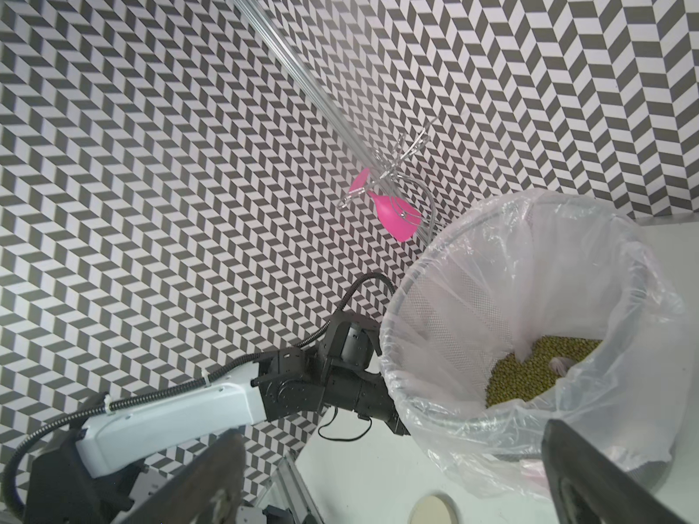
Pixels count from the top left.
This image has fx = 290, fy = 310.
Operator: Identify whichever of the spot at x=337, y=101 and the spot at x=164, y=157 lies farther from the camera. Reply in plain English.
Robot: Looks like the spot at x=337, y=101.
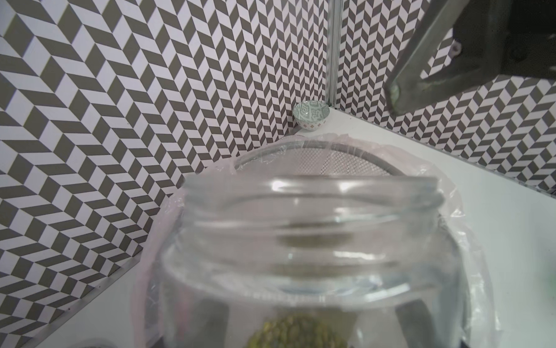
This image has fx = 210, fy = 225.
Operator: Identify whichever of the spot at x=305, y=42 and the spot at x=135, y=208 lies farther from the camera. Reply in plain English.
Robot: Looks like the spot at x=305, y=42.
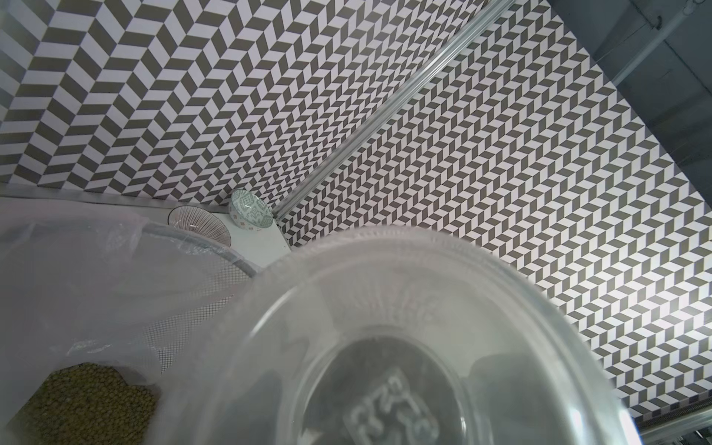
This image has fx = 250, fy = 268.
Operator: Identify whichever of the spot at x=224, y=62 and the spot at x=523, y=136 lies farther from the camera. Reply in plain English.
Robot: Looks like the spot at x=523, y=136.
